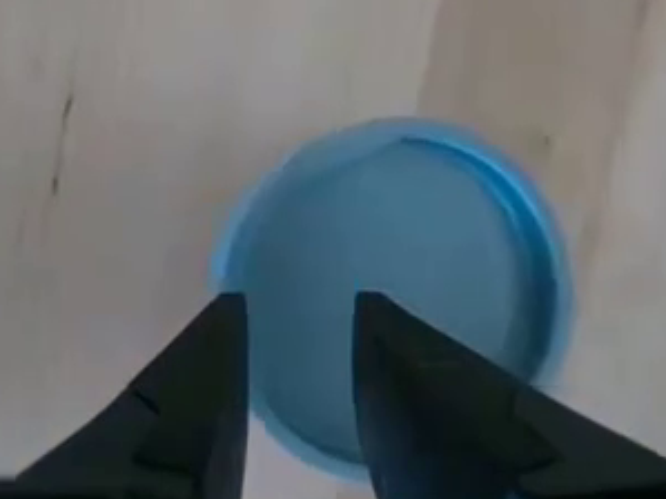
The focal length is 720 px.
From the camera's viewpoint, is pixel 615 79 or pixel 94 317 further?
pixel 615 79

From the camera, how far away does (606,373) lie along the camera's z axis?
18.0 centimetres

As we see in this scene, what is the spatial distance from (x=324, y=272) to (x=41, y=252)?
60 millimetres

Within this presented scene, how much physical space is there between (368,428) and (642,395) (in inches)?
4.18

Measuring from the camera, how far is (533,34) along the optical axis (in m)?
0.169

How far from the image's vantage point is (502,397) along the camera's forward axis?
7.8 cm

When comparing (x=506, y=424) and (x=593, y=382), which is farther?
(x=593, y=382)

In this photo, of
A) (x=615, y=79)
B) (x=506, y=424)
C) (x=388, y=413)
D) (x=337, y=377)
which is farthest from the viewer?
(x=615, y=79)

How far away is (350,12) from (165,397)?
11.2 cm

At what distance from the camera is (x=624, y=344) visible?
0.180 metres

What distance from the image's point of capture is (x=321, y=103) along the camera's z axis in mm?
159

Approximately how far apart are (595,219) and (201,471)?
0.453 feet

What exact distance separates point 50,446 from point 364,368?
8.5 centimetres

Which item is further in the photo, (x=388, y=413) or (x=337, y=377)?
(x=337, y=377)

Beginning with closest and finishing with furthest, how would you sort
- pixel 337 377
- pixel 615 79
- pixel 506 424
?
pixel 506 424
pixel 337 377
pixel 615 79

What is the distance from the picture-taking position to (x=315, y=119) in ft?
0.521

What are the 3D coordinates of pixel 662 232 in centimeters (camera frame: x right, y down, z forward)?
(7.6, -0.4, 18.0)

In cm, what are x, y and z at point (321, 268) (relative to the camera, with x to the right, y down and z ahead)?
(-0.3, 0.4, 14.5)

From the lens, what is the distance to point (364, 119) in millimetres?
162

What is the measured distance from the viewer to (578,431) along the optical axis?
71 millimetres

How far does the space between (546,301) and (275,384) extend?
2.35 inches

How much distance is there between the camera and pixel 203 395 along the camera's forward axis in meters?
0.073

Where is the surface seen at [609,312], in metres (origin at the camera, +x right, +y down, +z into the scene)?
(0.063, 0.014, 0.179)
